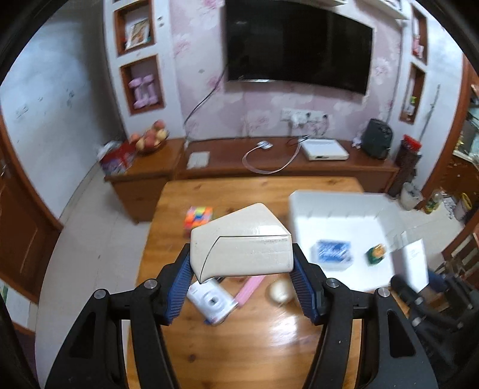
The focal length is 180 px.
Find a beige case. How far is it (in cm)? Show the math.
Position in the image: (242, 239)
Opposite edges: (190, 247), (291, 235)
Size in pixels = sqrt((291 - 190)^2 + (247 - 235)^2) = 102 px
Physical size: about 5.7 cm
Depth = focal length * physical size / size in pixels = 180 * 5.7 / 102 = 10.1 cm
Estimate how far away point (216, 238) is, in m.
0.101
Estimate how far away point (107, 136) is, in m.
1.931
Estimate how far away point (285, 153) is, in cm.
119.6
